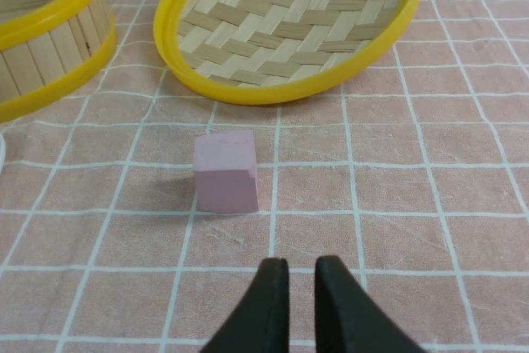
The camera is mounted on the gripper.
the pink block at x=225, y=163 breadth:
3.5 cm
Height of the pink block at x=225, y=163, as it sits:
3.6 cm
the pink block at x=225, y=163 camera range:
27.1 cm
